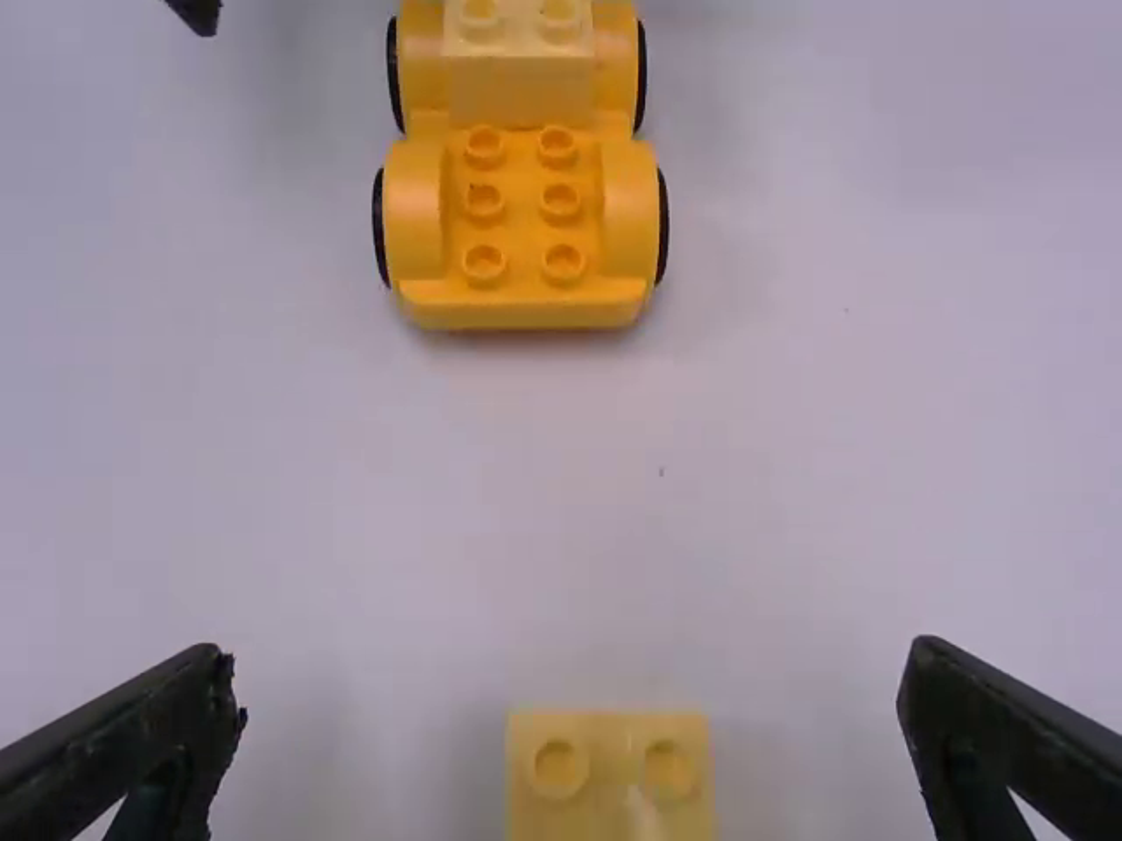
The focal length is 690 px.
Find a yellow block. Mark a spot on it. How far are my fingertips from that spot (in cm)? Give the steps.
Where the fingertips would meet: at (568, 680), depth ~ 9.5 cm
Yellow block: at (609, 771), depth ~ 10.3 cm
Ahead = object depth - fingertip depth = 10.3 - 9.5 = 0.8 cm
Right of the fingertips ~ 0.6 cm
Down from the fingertips ~ 1.7 cm
Total distance = sqrt(ahead**2 + right**2 + down**2) = sqrt(0.8**2 + 0.6**2 + 1.7**2) = 2.0 cm
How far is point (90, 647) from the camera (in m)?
0.127
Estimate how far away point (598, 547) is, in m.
0.138
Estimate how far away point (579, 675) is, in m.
0.128
